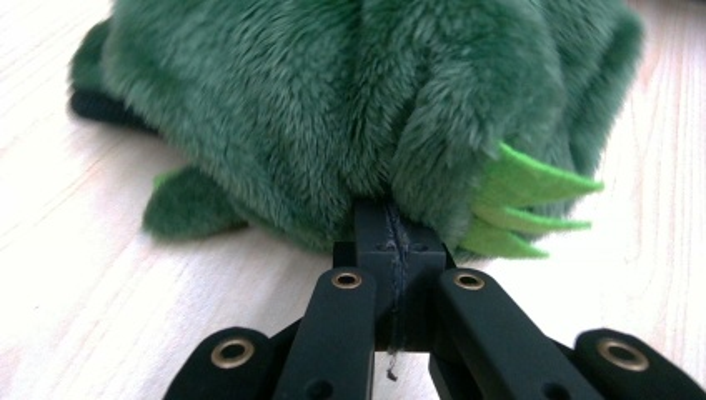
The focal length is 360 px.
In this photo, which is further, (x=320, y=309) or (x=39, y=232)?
(x=39, y=232)

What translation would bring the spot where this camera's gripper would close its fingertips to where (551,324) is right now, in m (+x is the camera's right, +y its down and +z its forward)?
(0.056, 0.033, 0.004)

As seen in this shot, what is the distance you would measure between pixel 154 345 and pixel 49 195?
0.208 ft

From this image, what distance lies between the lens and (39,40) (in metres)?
0.148

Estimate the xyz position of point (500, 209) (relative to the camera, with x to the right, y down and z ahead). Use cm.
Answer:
(3.3, 0.2, 8.1)

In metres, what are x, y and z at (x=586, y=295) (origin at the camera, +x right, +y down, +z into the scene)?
(0.080, 0.033, 0.124)

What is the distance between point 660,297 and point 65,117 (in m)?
0.224

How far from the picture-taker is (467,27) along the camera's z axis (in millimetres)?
72

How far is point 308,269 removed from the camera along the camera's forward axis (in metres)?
0.118

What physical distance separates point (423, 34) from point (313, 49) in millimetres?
28

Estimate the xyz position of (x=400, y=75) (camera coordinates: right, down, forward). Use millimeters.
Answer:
(11, -30, 87)

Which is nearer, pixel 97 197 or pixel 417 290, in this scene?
pixel 417 290

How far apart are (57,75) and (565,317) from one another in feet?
0.681

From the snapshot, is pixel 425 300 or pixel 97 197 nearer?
pixel 425 300

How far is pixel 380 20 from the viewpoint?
8.7 centimetres

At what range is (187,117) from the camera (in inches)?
3.87

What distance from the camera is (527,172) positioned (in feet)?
0.237

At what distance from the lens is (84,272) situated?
0.109 metres

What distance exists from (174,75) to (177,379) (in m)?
0.079

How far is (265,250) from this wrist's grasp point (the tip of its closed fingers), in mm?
40

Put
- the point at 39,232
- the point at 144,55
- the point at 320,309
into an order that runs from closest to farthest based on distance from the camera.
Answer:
the point at 320,309, the point at 144,55, the point at 39,232

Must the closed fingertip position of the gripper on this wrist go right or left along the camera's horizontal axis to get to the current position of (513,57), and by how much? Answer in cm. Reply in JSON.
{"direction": "right", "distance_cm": 2.2}

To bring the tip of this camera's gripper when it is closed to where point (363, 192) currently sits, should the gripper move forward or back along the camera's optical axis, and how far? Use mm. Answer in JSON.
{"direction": "back", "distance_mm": 25}

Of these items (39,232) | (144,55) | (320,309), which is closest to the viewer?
(320,309)

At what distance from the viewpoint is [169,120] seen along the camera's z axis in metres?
0.099

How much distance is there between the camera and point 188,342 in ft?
0.340

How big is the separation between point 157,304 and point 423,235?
82 millimetres
